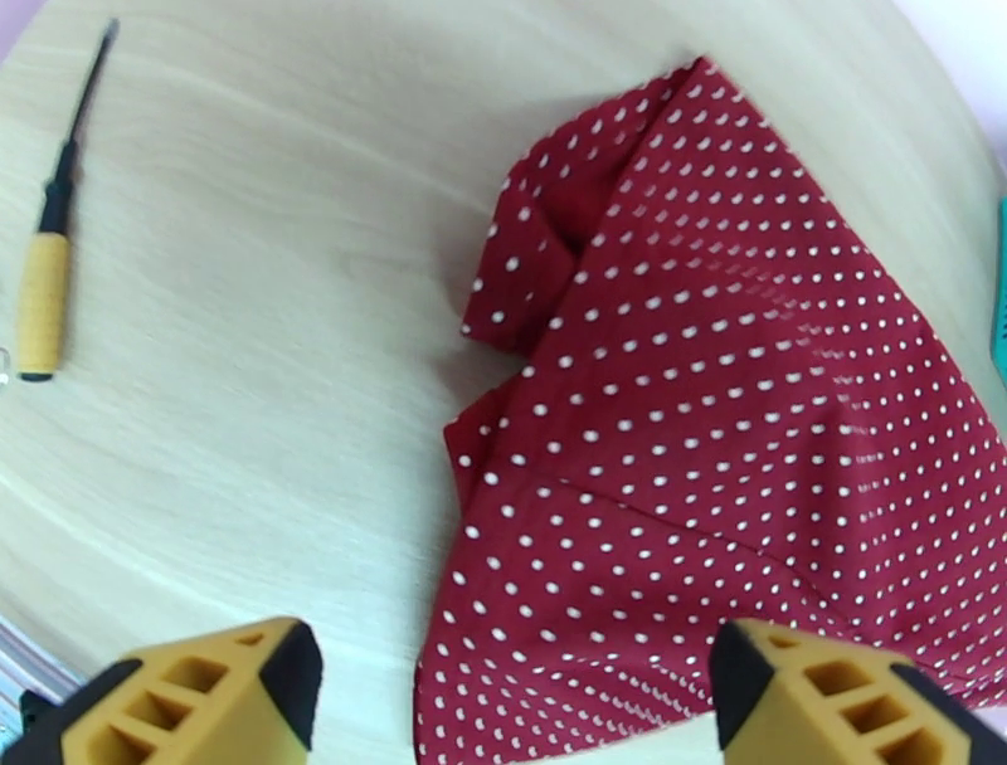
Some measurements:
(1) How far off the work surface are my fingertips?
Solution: 4 inches
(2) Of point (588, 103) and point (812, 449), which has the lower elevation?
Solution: point (588, 103)
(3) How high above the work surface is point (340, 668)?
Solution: 0 inches
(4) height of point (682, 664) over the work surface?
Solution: 1 inch
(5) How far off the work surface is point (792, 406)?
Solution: 1 inch
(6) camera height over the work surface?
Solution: 7 inches
